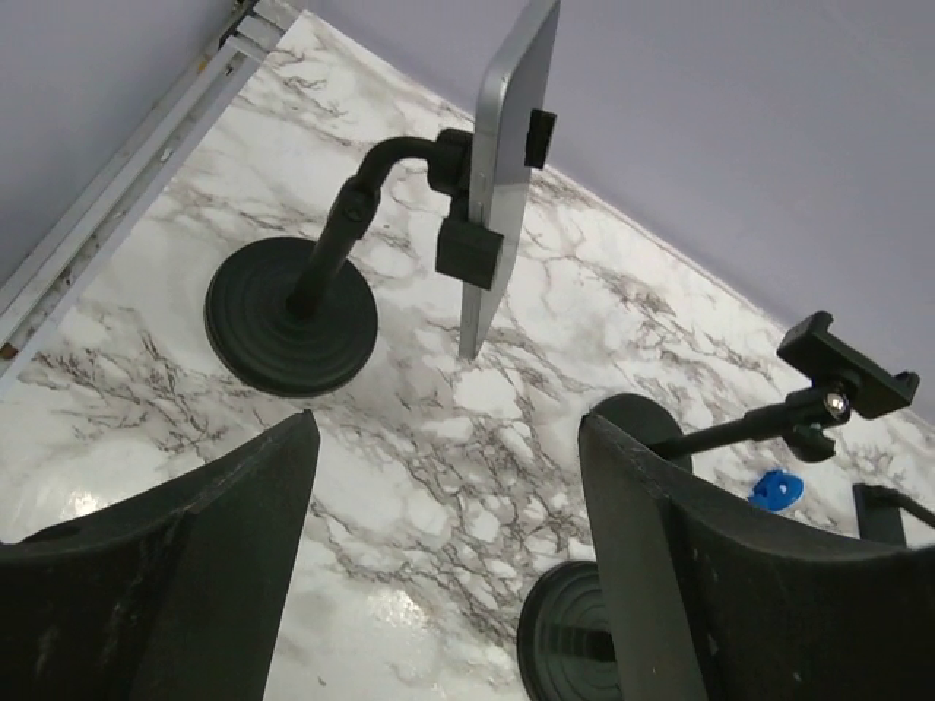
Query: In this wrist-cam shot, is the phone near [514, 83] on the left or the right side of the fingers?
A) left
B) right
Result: B) right
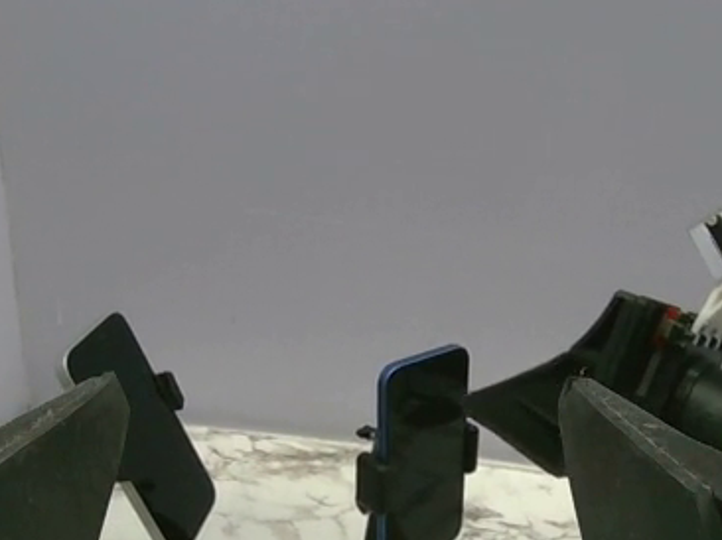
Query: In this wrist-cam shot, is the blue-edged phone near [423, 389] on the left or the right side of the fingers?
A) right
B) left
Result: A) right
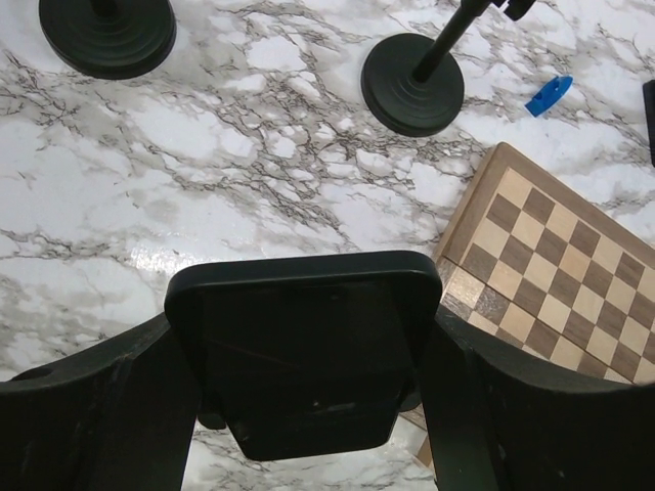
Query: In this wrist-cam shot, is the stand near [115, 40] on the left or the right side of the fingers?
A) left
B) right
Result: A) left
